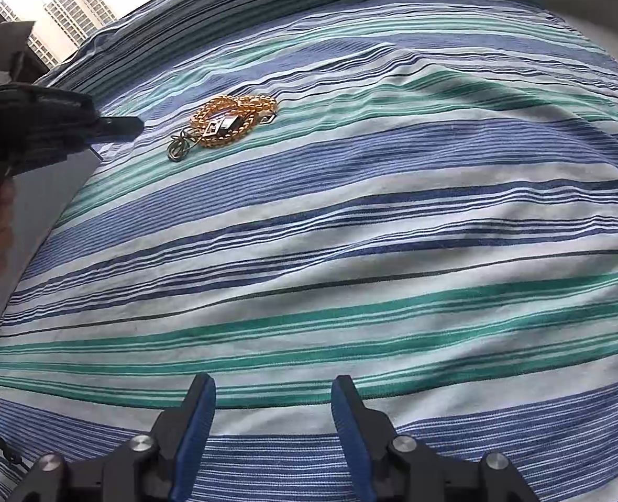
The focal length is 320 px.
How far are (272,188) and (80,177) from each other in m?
0.286

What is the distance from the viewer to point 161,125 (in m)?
0.337

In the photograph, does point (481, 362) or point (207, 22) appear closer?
point (481, 362)

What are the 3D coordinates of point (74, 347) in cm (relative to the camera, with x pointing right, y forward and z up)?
(-18.3, 19.4, -7.1)

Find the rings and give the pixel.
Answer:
[178, 146]

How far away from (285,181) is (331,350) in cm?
12.0

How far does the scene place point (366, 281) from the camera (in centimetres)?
16.0

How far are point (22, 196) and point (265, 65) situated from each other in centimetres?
32.7

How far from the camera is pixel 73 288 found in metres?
0.232

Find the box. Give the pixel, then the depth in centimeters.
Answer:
(41,196), 28.6 centimeters

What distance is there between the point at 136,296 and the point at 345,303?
14.4 centimetres

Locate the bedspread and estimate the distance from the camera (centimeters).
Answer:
(382, 248), 16.7 centimeters

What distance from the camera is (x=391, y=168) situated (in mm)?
196

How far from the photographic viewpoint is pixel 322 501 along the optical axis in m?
0.105

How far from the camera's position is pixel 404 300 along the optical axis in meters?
0.150

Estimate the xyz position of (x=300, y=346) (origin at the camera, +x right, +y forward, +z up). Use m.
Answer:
(-0.004, 0.151, -0.046)

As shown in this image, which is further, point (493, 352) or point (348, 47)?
point (348, 47)

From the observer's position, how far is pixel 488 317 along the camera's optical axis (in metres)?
0.133

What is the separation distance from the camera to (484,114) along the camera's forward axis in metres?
0.203

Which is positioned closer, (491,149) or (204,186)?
(491,149)

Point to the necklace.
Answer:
[235, 118]
